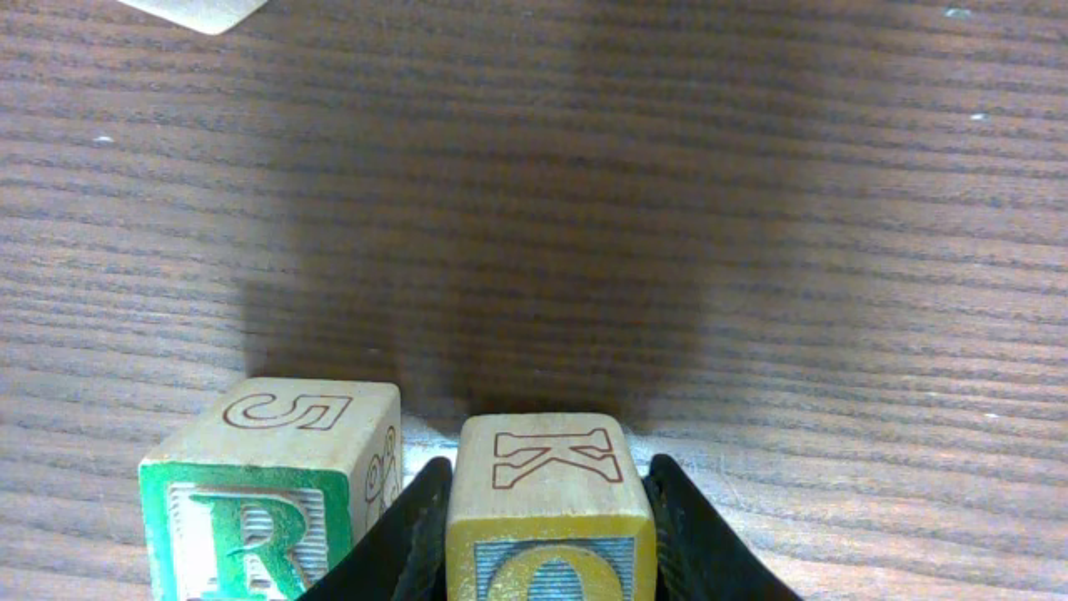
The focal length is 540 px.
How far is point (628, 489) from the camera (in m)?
0.080
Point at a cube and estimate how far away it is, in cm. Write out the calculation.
Location: (551, 531)
Edges: (449, 507), (649, 507)
Span in the image = 649 − 449 = 200 px
Actual span ≈ 2.8 cm
Depth = focal length × actual span / span in the image = 540 × 2.8 / 200 = 7.6 cm
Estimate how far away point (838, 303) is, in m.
0.101
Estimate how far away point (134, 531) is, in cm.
11.2
